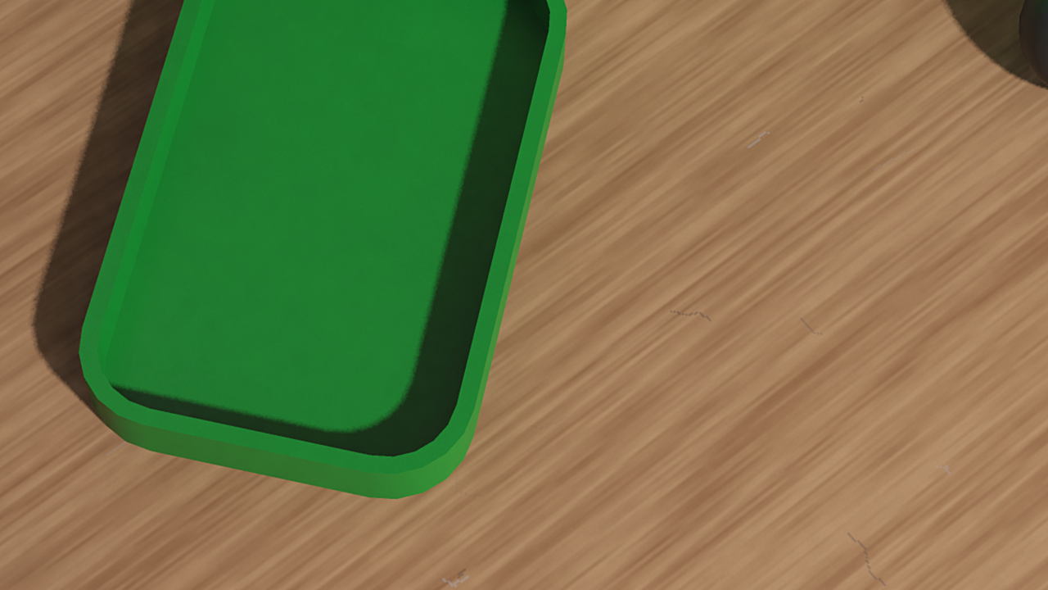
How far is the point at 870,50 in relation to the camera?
823mm

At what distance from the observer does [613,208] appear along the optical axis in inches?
31.47

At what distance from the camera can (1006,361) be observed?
78.2 cm

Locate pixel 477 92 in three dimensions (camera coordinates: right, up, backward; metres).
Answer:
(-0.013, 0.059, -0.811)

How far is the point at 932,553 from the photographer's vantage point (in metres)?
0.76

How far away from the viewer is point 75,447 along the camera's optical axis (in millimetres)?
765

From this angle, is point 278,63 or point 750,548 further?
point 278,63

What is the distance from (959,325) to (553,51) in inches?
5.48

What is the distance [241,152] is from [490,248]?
7.7cm

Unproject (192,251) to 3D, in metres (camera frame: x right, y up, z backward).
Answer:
(-0.094, 0.012, -0.787)

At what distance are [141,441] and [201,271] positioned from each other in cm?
5.4

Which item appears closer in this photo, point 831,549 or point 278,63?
point 831,549

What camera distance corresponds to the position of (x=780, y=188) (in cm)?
80.3

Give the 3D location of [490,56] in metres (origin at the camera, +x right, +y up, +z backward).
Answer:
(-0.010, 0.070, -0.816)

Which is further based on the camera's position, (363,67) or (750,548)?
(363,67)

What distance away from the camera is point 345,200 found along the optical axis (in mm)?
795

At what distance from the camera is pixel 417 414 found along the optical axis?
0.77 m

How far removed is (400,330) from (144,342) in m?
0.07

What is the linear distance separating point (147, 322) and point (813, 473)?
0.19m

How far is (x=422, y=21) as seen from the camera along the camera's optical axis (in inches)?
32.29

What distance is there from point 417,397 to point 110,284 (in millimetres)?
90
